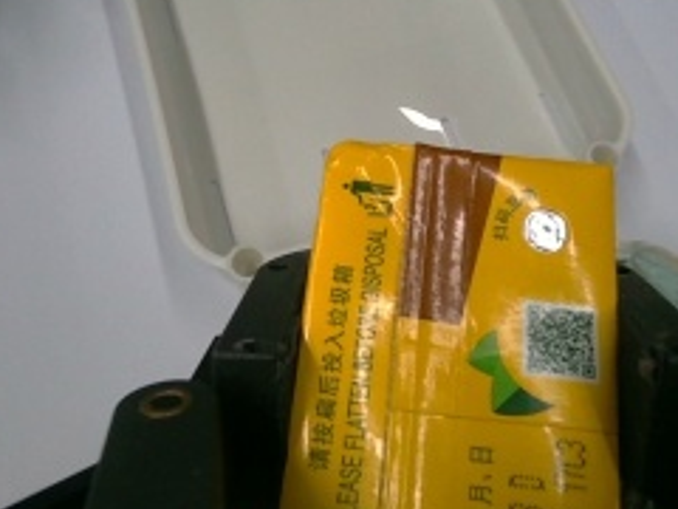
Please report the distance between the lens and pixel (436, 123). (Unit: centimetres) 31.2
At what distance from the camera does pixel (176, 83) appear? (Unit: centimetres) 30.6
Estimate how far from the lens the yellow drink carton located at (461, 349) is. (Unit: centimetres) 7.9
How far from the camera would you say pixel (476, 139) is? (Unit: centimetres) 30.8
